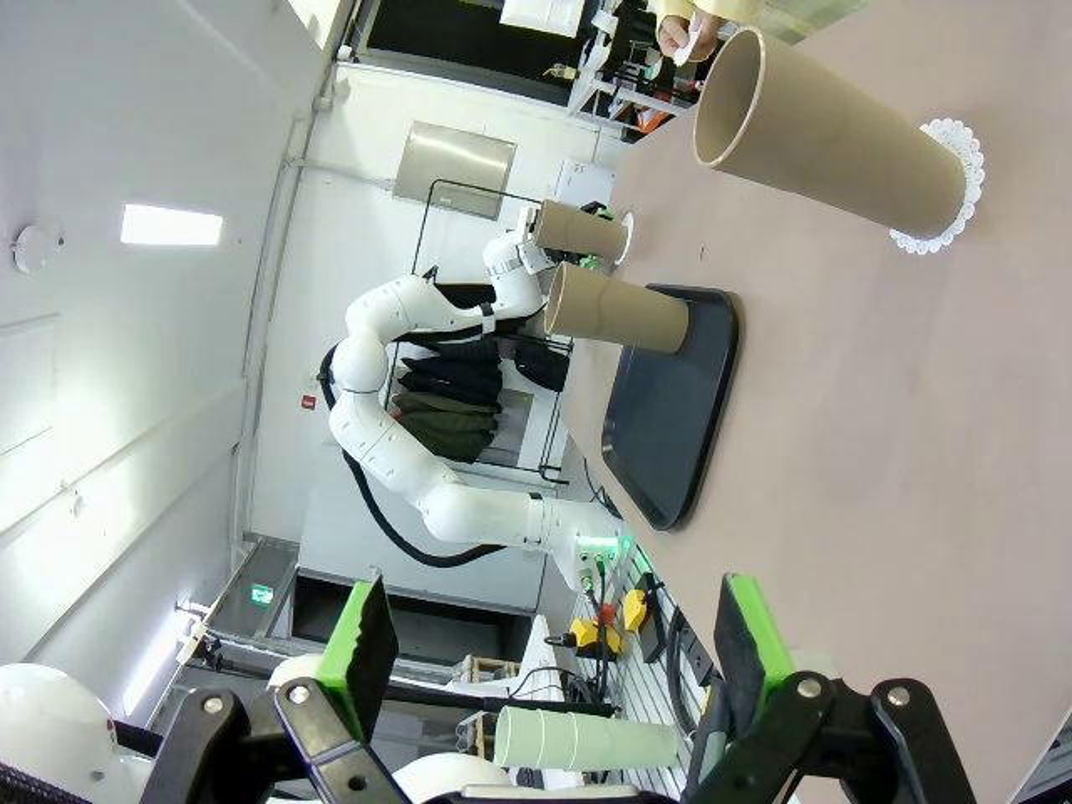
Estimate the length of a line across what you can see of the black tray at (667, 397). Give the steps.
Actual span: about 26.5 cm
Edge pixels: (639, 508), (697, 288)
Apparent span = sqrt((697 - 639)^2 + (508 - 288)^2) = 228 px
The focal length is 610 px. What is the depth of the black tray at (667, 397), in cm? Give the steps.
Distance from the camera = focal length * actual span / apparent span = 610 * 26.5 / 228 = 70.9 cm
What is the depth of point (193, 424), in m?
3.274
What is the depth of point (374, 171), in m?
4.022
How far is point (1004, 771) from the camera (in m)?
0.190
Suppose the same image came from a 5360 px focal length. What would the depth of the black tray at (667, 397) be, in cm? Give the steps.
Distance from the camera = focal length * actual span / apparent span = 5360 * 26.5 / 228 = 623.0 cm
